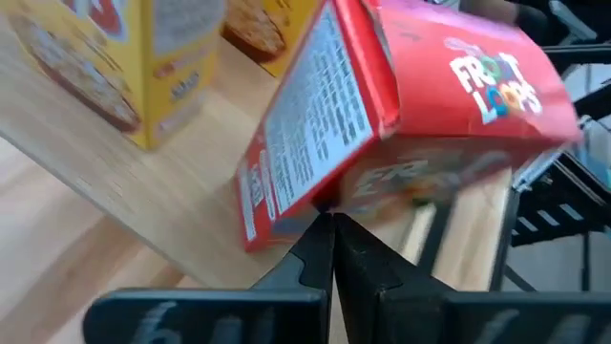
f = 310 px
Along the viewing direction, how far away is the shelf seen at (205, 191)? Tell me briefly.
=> Somewhere near 167 mm.
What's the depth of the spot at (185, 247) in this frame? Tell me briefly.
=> Depth: 152 mm.
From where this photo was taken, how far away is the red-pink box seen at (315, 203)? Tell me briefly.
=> It's 101 mm away.
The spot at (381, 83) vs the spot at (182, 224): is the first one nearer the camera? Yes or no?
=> Yes
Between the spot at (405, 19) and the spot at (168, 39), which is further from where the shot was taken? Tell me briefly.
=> The spot at (168, 39), by depth.
